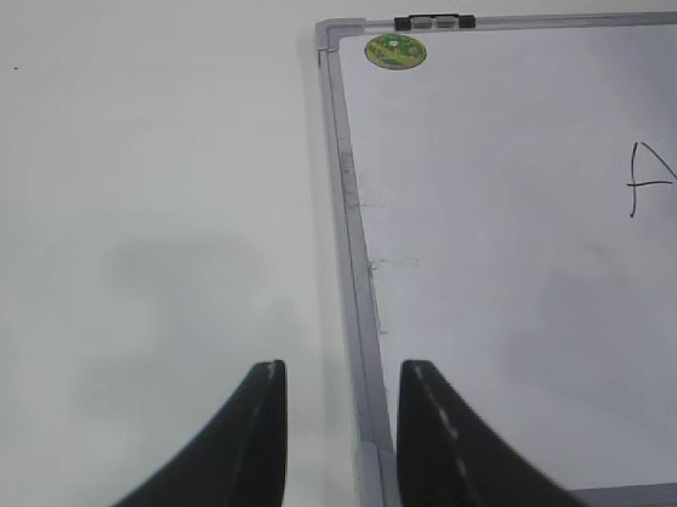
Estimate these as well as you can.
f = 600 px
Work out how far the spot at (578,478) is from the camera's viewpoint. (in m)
Close to 0.31 m.

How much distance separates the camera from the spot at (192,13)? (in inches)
Close to 23 in.

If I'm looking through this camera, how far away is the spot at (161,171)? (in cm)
44 cm from the camera.

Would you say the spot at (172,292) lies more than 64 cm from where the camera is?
No

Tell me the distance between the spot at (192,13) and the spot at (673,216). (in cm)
45 cm

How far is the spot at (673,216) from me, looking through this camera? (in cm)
Looks like 41 cm.

